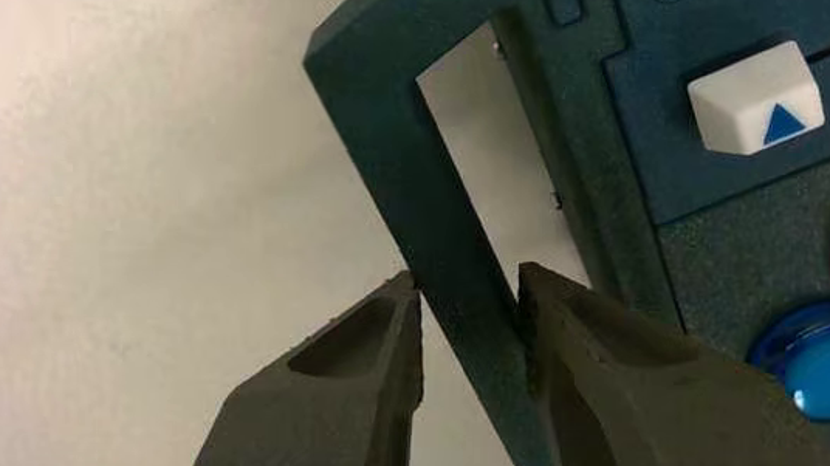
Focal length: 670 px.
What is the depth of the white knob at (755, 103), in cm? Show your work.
Physical size ≈ 1.6 cm
Endpoints: (738, 60), (773, 146)
Size in the image = √((773 − 738)² + (146 − 60)²) = 93 px
Depth = focal length × physical size / size in the image = 670 × 1.6 / 93 = 11.5 cm
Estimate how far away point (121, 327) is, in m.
0.24
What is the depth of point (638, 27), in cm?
11.5
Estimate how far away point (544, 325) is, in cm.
11.3
